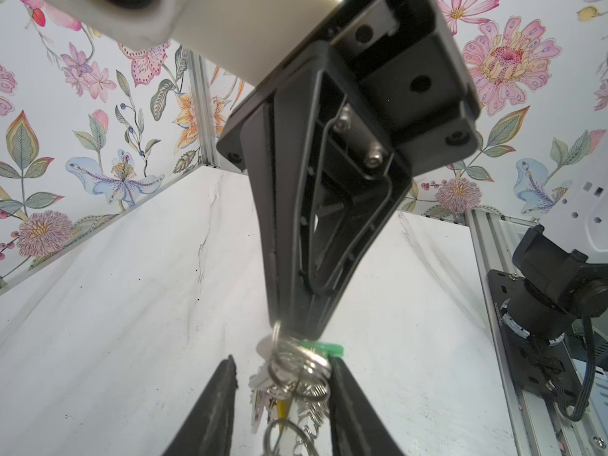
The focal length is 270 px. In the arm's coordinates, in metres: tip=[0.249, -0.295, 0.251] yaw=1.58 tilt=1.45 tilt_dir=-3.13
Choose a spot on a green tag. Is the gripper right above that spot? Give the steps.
Green tag: at (324, 348)
Going straight down, the gripper lands at: (279, 376)
Error right in the picture ≈ 0.015 m
Error up in the picture ≈ 0.003 m
Picture right, in the arm's axes = (cos(yaw), sin(yaw)) = (cos(1.58), sin(1.58)) = (-0.009, 1.000)
Picture up, in the arm's axes = (-sin(yaw), cos(yaw)) = (-1.000, -0.009)
Move = error right × picture right + error up × picture up = 0.015 × (-0.009, 1.000) + 0.003 × (-1.000, -0.009) = (-0.003, 0.015) m
Target = tip + move = (0.249, -0.295) + (-0.003, 0.015) = (0.246, -0.280) m
Length of the move = √((-0.003)² + 0.015²) = 0.015 m
Lined up (within 0.02 m)? 0.015 < 0.02, so yes
